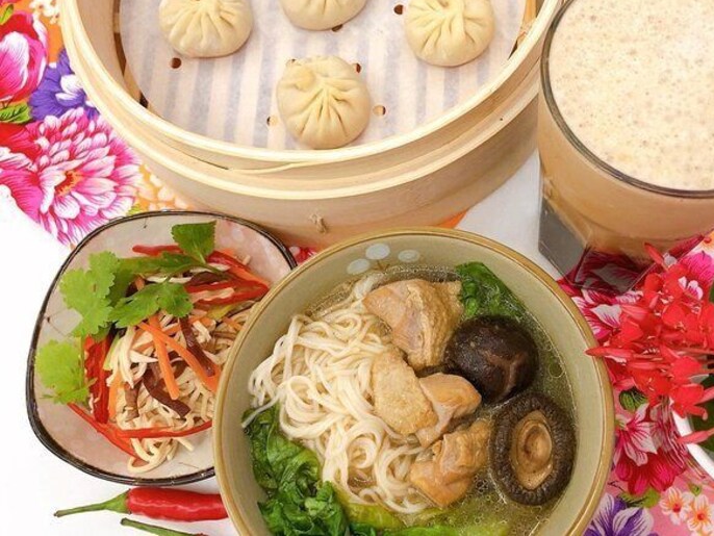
> Quick one: depth of the red chili pepper at pixel (159, 504) in centimetres? Roughly is fine. Just the number.
53
> Please tell me the depth of the point at (237, 27) as seen from the camera. [centimetres] Roughly is fine. Just the number.
58
> distance camera the salad bowl at pixel (64, 320)
[centimetres] Roughly is fine. Just the number.
54
> At what distance from the camera does the point at (262, 256) appear in centimetres? Roughly is fine. Just the number.
55
> the bowl of noodle soup at pixel (342, 393) or the tall drinking glass at pixel (664, 107) nearer to camera
tall drinking glass
> What's the distance to the point at (161, 62) from the camera position in centimetres? Roughly is fine. Just the number.
59
> What's the distance from my viewpoint to the point at (185, 8) in centimetres? Roughly is fine. Just the number.
58
